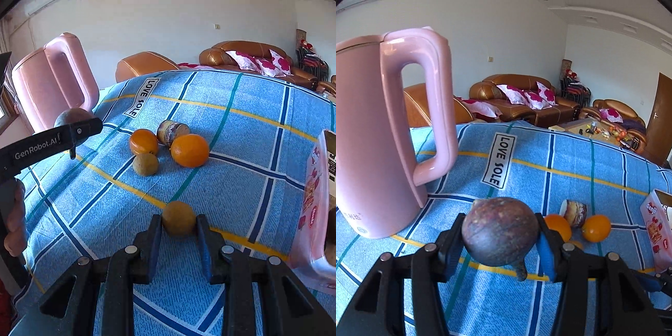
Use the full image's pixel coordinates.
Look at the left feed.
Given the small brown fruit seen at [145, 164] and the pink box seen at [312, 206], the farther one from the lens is the small brown fruit.
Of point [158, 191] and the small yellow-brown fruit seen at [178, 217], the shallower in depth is the small yellow-brown fruit seen at [178, 217].
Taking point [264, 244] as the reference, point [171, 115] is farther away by 13.7 centimeters.
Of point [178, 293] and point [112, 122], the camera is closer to point [178, 293].
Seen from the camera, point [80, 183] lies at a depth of 18.5 centimeters.
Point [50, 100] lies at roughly 20.7 centimeters from the camera.
